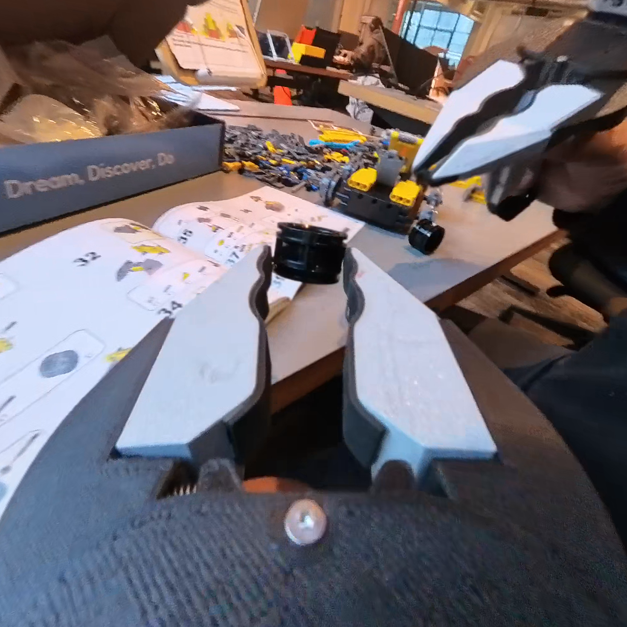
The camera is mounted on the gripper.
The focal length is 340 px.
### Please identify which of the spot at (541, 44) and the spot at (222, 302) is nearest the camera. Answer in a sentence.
Depth-wise, of the spot at (541, 44) and the spot at (222, 302), the nearer is the spot at (222, 302).

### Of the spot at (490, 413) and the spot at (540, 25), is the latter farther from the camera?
yes

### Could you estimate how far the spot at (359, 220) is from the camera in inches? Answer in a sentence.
Looking through the camera, the spot at (359, 220) is about 14.7 inches away.

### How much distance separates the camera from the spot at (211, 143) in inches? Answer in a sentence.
From the lens, the spot at (211, 143) is about 14.5 inches away.

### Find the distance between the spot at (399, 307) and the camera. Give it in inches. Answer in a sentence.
The distance between the lens and the spot at (399, 307) is 3.9 inches.

